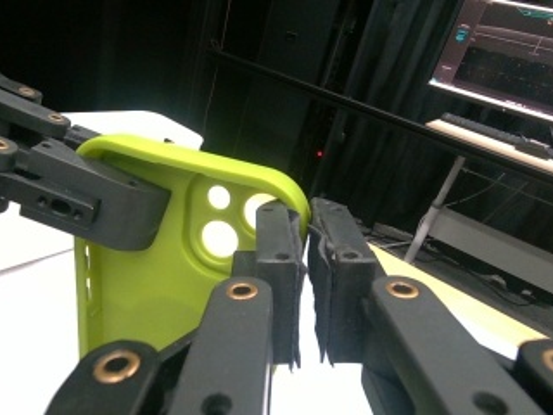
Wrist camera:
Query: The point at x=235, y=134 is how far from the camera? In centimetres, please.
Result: 171.8 cm
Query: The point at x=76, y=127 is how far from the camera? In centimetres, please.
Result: 13.1 cm
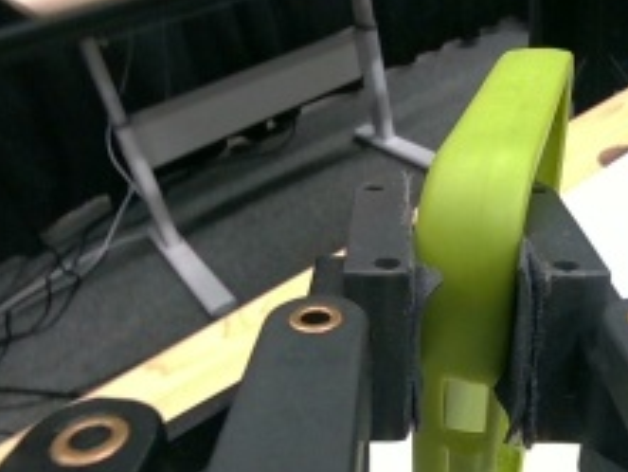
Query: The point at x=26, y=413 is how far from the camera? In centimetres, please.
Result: 140.8 cm
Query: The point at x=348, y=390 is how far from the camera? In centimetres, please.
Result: 6.5 cm
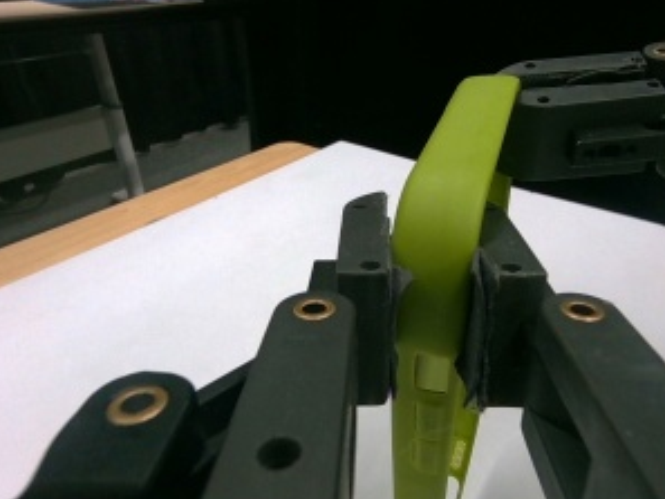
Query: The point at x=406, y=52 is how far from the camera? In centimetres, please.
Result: 123.6 cm
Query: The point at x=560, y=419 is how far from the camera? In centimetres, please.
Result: 7.3 cm
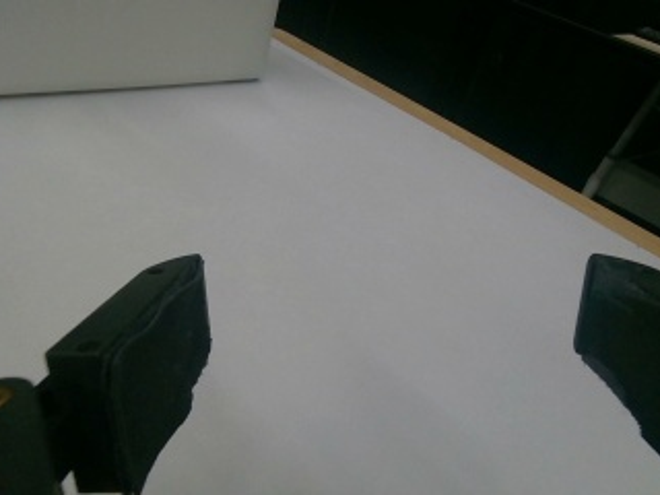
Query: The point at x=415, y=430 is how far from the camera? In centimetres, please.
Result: 18.6 cm
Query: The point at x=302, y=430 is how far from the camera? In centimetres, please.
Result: 17.5 cm
